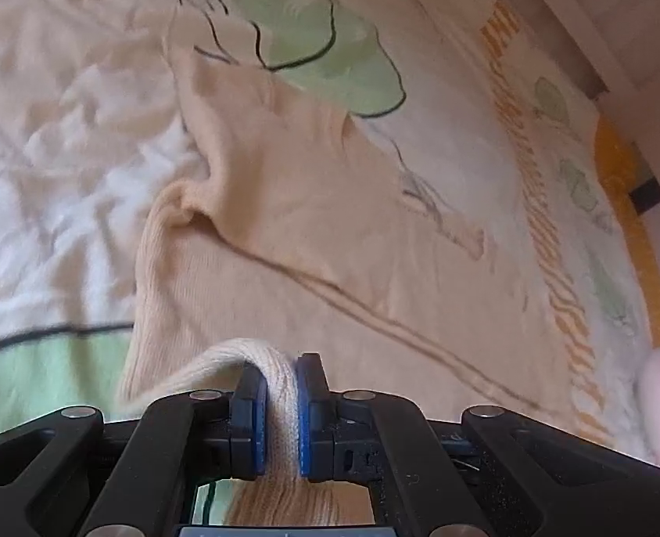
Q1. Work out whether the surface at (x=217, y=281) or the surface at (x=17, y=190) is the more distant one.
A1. The surface at (x=217, y=281).

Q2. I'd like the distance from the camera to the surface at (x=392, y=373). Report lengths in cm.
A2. 33.4cm.

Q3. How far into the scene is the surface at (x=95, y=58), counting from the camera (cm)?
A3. 28.4cm.

